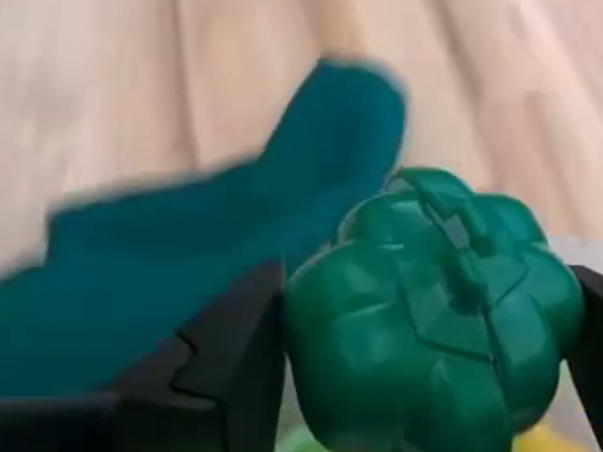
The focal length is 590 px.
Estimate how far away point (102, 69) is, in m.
0.298
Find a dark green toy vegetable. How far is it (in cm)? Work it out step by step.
Location: (433, 325)
Edge pixels: (303, 267), (554, 390)
Span in the image = sqrt((554 - 303)**2 + (390 - 267)**2) = 280 px
Actual span ~ 4.1 cm
Depth = focal length * actual span / span in the image = 590 * 4.1 / 280 = 8.6 cm
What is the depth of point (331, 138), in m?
0.262
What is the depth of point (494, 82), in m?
0.315
